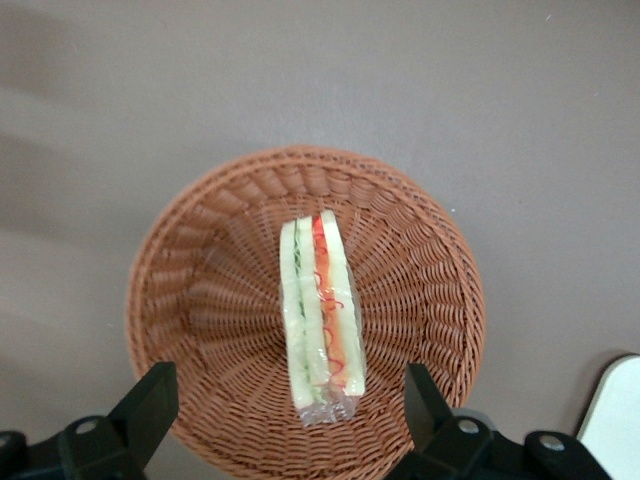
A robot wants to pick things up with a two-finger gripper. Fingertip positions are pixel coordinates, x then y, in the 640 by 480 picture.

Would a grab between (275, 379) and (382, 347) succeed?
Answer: Yes

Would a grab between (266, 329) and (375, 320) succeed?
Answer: Yes

